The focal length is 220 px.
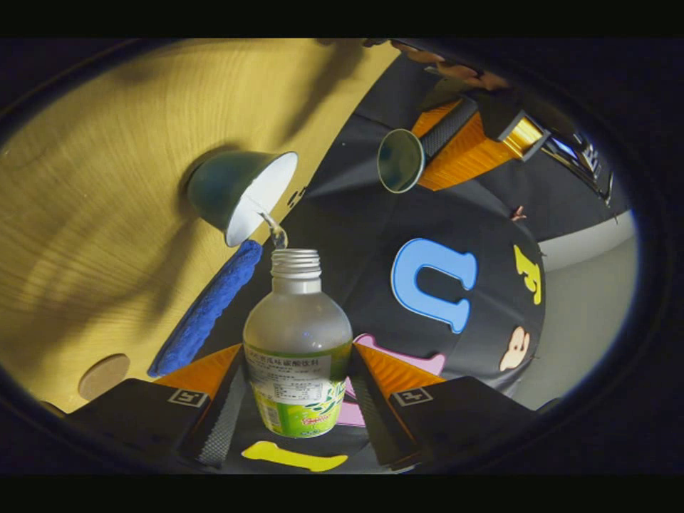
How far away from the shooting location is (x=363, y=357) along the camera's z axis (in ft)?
0.385

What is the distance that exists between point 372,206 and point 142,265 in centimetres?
65.6

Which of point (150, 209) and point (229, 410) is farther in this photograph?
point (150, 209)

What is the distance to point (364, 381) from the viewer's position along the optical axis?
0.096 meters

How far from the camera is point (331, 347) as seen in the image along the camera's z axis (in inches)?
4.10

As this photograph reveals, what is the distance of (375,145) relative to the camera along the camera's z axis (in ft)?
1.940

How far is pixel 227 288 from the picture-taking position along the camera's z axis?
1.015ft

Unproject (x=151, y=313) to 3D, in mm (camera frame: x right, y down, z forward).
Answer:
(-198, 65, 151)

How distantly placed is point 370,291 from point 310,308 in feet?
1.521

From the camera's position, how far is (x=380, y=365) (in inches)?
4.17

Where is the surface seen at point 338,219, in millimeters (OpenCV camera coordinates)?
(-7, -130, 659)

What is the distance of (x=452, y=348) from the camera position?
1.726ft

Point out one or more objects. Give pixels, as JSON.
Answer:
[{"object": "round cork-brown coaster", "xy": [103, 376]}]

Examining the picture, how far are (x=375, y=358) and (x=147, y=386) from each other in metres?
0.128

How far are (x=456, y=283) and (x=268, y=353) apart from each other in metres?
0.669

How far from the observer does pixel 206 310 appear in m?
0.273

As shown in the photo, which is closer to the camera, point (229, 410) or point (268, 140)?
point (229, 410)

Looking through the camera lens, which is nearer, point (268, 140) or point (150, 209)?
point (150, 209)
